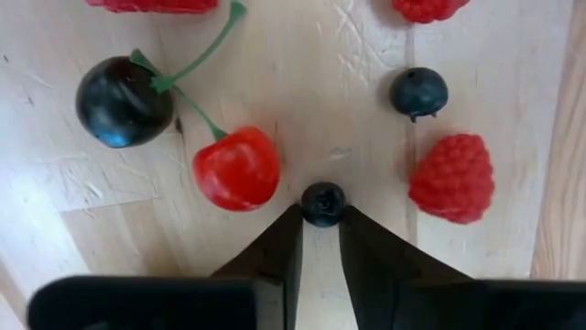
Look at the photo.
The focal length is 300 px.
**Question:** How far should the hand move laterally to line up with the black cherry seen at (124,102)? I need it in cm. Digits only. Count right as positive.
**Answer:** -5.3

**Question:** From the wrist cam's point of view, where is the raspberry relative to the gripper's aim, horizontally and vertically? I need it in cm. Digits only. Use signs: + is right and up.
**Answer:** 3.6, 2.2

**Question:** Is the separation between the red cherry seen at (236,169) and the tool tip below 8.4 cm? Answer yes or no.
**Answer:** yes

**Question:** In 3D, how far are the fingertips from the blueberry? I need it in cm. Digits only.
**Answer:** 5.3

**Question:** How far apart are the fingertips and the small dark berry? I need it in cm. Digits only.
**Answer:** 1.5

